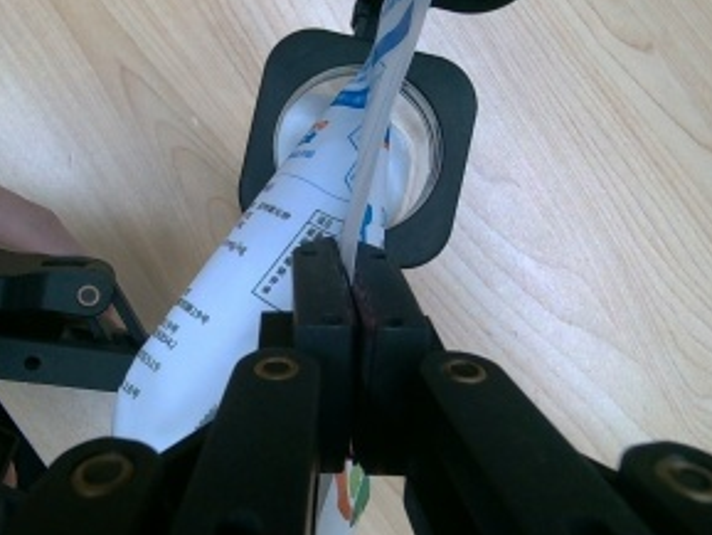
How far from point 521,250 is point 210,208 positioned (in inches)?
6.04

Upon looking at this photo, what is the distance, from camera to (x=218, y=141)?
251 millimetres

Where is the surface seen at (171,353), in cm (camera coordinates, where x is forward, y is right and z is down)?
(10.5, -3.8, 1.8)

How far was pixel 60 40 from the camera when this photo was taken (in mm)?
239

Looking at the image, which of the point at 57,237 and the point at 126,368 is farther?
the point at 57,237

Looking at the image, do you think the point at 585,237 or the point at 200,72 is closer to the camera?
the point at 200,72

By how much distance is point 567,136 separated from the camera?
0.277 m

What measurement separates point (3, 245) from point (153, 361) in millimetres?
84

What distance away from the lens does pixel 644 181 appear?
0.284m

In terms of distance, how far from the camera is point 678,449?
0.212 feet

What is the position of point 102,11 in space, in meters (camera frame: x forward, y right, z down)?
(0.242, -0.121, -0.123)

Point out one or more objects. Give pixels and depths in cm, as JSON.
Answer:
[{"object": "black square holder", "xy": [444, 107], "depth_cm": 18.3}]

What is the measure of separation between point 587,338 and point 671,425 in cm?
6.2

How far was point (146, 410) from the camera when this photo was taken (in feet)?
0.335

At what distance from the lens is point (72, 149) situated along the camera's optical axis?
240 mm

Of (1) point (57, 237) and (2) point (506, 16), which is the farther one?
(2) point (506, 16)

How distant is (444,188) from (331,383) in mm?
115

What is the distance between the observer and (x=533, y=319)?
0.905ft
